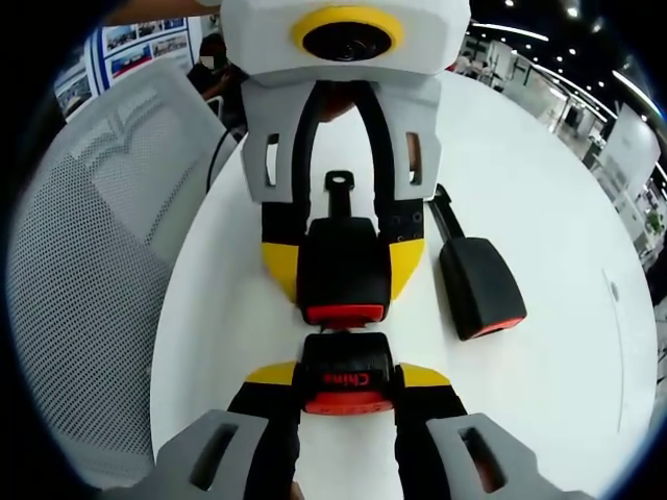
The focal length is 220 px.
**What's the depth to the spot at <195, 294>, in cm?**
15.1 centimeters

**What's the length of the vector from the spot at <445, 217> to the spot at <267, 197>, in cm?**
15.4 centimeters

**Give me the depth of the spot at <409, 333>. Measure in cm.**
13.9 centimeters

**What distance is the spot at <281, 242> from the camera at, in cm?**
12.0 centimeters

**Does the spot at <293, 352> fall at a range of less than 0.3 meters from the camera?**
yes

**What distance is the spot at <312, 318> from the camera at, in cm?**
12.7 centimeters

